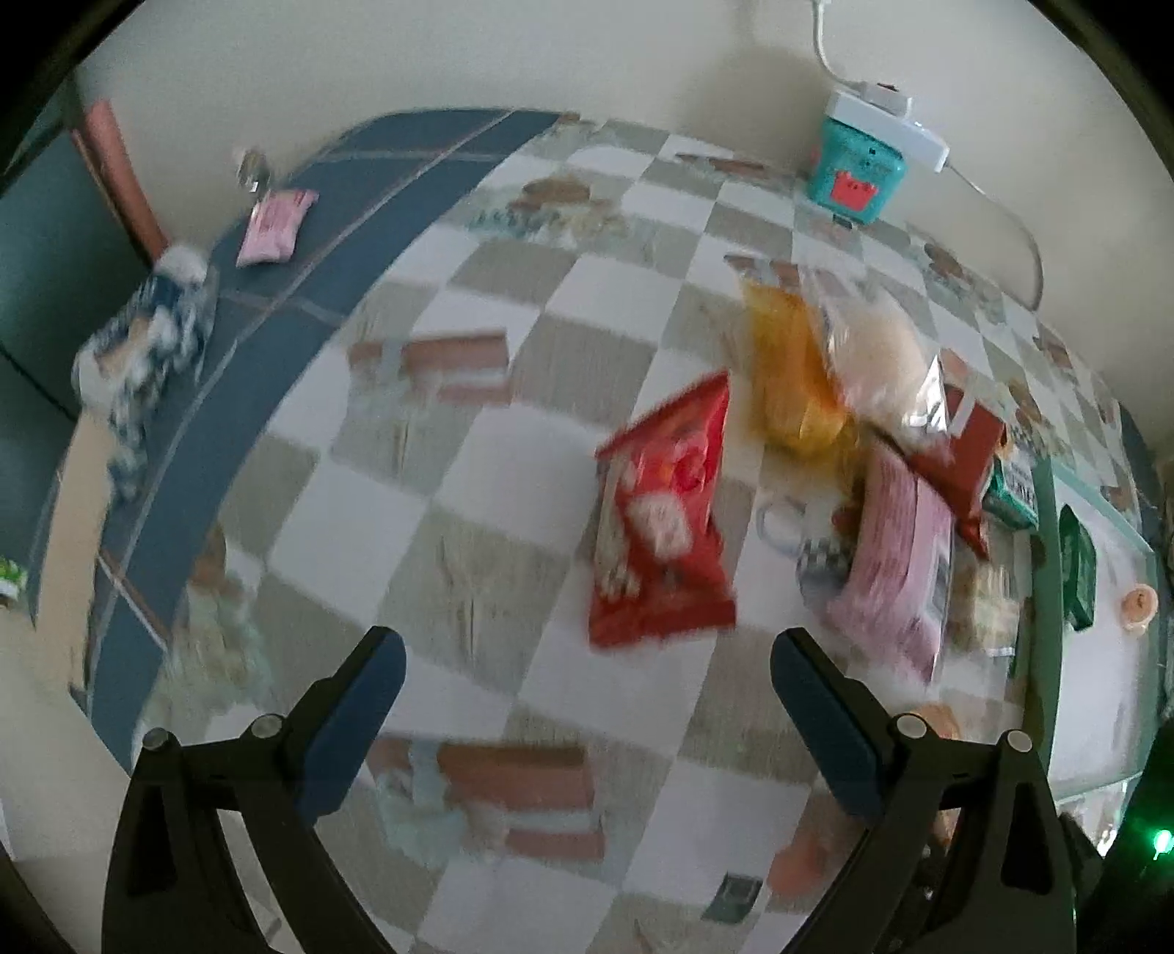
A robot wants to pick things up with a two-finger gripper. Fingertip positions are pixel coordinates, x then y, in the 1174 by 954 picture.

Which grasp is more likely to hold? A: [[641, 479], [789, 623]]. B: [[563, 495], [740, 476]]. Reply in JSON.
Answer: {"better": "B", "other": "finger_hits_object"}

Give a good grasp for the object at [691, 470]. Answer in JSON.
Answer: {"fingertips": [[568, 514], [732, 528]]}

